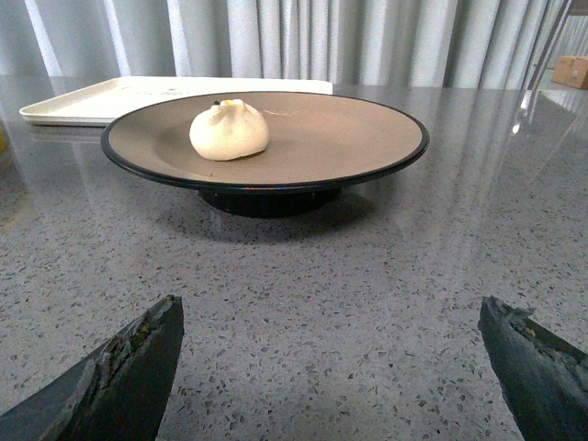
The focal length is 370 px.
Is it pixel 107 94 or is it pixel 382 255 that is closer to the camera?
pixel 382 255

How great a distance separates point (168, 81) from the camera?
63.6 centimetres

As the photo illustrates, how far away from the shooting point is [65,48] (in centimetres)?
68.5

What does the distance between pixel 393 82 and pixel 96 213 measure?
0.601m

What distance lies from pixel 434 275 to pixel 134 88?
0.590m

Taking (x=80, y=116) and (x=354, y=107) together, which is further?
(x=80, y=116)

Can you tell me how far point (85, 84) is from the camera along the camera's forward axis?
645 millimetres

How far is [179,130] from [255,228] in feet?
0.393

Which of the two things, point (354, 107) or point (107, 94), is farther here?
point (107, 94)

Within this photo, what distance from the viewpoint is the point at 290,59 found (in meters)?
0.644

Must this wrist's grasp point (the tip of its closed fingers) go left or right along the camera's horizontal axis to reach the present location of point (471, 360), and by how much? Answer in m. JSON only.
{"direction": "right", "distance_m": 0.061}

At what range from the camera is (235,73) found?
67.3 centimetres

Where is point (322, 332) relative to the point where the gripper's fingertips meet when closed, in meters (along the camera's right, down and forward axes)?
(0.004, 0.023, 0.053)

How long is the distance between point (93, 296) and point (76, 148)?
246mm

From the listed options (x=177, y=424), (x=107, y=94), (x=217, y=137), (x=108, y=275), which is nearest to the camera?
(x=177, y=424)

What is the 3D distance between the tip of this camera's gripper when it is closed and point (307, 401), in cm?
4.7

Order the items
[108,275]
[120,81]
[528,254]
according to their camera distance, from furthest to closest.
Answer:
[120,81] > [528,254] > [108,275]

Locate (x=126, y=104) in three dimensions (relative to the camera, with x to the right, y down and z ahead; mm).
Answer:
(-237, -170, 512)

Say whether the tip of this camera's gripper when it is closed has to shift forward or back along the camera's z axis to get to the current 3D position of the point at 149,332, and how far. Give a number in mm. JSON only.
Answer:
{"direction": "back", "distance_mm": 19}

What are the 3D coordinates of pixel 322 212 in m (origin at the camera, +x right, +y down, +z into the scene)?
(0.018, -0.008, 0.245)

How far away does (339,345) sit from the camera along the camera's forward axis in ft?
0.483

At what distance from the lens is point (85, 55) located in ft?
2.304

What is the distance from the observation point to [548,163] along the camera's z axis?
33.1 cm

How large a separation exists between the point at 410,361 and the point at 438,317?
0.101 feet

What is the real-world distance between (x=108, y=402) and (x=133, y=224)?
17.8 centimetres

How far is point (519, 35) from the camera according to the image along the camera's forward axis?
61.2 centimetres

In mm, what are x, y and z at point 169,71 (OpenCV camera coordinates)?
(-244, -300, 710)
